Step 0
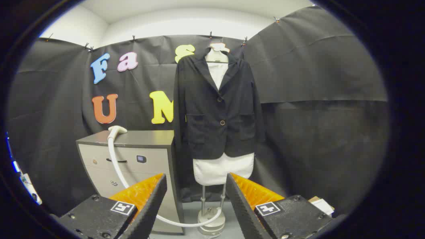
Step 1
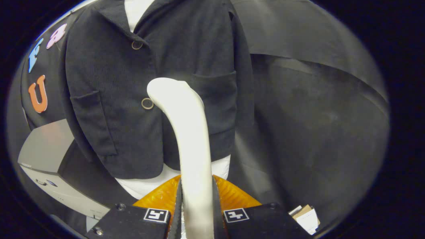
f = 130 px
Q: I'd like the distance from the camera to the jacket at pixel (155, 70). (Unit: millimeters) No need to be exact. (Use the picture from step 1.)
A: 172
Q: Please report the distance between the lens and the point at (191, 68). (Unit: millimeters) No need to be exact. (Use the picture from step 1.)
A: 191
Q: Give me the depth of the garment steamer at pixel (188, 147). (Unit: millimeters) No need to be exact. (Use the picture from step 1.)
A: 117
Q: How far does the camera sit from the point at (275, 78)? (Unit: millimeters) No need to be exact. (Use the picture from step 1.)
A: 421
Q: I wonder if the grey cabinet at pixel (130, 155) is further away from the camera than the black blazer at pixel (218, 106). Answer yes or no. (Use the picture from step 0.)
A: no
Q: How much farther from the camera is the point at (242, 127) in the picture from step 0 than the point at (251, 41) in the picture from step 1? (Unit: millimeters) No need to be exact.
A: 196
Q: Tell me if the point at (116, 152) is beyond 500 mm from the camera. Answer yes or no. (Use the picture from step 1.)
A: no
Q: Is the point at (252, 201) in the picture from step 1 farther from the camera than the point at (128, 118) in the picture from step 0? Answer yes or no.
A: no
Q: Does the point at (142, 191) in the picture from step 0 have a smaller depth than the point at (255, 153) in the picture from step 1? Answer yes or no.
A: yes
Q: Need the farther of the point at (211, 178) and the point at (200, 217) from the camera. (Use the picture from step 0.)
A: point at (200, 217)
